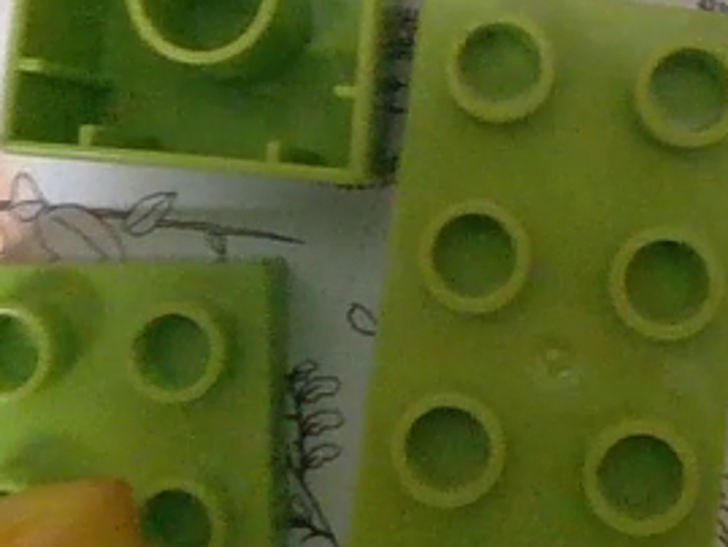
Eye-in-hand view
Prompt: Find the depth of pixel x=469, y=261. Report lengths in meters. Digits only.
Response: 0.090

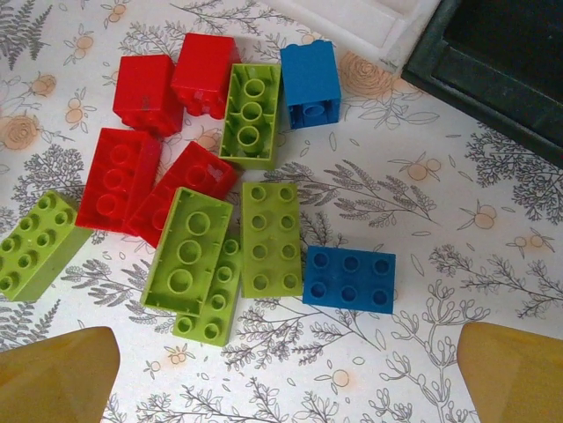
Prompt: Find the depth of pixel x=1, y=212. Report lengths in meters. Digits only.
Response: 0.235

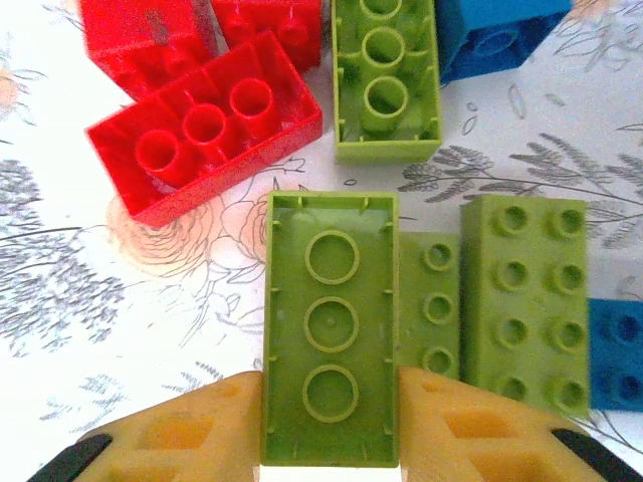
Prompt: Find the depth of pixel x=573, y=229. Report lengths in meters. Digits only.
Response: 0.113

